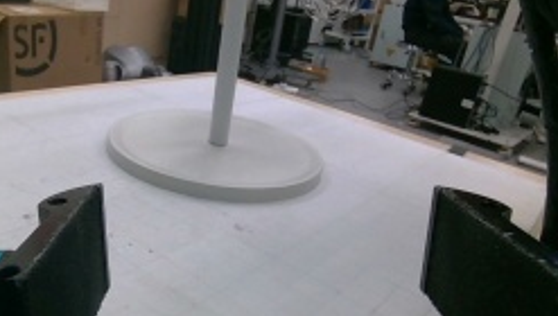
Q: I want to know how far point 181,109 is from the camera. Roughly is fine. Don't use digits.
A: twenty-two inches
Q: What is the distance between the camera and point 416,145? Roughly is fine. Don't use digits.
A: twenty-six inches
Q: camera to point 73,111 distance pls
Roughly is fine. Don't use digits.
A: twenty-one inches
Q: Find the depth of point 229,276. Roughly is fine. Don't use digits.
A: twelve inches
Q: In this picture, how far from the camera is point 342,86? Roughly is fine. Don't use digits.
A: one hundred fifty-two inches
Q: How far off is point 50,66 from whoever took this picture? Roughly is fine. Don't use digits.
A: seventy-five inches
